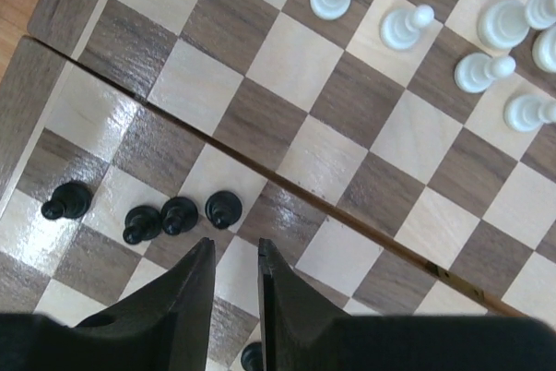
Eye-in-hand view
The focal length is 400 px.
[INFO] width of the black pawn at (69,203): 14 mm
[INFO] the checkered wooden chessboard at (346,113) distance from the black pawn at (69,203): 120 mm
